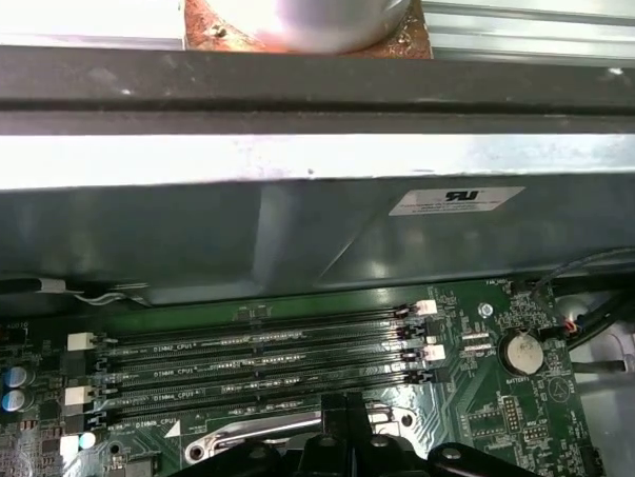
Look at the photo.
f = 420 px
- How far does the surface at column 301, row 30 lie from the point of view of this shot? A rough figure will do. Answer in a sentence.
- The picture puts the surface at column 301, row 30 at a depth of 10 in.
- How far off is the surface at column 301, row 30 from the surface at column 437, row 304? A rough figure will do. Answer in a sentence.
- The surface at column 437, row 304 and the surface at column 301, row 30 are 7 in apart.
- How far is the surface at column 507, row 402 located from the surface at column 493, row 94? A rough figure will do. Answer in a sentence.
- In the real scene, the surface at column 507, row 402 and the surface at column 493, row 94 are separated by 7 in, point to point.
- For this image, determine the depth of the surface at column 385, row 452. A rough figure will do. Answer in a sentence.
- The picture puts the surface at column 385, row 452 at a depth of 4 in.
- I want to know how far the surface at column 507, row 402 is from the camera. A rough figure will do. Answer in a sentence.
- The z-distance from the camera to the surface at column 507, row 402 is 8 in.
